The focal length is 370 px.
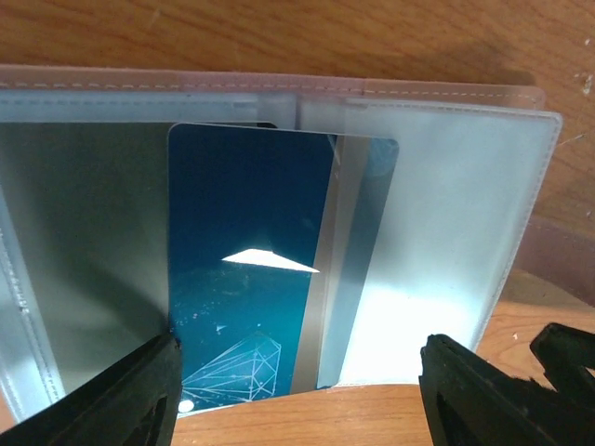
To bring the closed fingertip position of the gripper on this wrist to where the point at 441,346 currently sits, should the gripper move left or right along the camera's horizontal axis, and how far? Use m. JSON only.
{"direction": "right", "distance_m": 0.032}

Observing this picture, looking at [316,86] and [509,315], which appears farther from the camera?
[509,315]

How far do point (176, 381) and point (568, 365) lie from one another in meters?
0.134

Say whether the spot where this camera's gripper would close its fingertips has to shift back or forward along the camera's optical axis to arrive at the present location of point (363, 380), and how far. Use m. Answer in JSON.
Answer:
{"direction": "forward", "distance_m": 0.030}

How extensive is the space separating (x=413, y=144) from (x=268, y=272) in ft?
0.158

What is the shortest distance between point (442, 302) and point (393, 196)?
1.63 inches

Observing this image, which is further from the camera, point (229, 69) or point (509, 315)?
point (509, 315)

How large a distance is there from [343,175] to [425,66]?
38mm

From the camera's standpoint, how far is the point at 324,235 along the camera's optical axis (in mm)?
94

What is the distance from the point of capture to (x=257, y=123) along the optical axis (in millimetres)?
80

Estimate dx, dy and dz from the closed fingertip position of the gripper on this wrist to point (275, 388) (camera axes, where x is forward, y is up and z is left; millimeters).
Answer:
(19, -17, 7)

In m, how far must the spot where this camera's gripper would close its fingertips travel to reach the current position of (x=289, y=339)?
0.011

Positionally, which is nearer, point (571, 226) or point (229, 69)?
point (229, 69)

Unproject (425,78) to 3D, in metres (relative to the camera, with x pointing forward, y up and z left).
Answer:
(0.096, 0.039, -0.035)

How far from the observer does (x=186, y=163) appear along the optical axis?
0.078m

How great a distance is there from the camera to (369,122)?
85mm

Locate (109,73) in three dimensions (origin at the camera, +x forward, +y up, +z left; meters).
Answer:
(0.075, 0.031, 0.038)

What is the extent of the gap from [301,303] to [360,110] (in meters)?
0.053

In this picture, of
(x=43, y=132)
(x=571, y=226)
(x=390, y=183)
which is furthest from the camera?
(x=571, y=226)

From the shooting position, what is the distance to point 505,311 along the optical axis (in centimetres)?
15.3

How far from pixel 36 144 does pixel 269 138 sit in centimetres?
4.7

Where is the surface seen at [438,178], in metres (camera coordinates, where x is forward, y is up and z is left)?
(0.094, 0.012, -0.037)

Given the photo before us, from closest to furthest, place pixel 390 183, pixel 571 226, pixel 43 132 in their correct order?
1. pixel 43 132
2. pixel 390 183
3. pixel 571 226

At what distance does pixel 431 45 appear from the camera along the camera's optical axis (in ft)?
0.305

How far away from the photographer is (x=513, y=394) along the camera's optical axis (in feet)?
0.200

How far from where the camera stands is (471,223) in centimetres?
10.1

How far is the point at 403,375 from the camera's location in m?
0.126
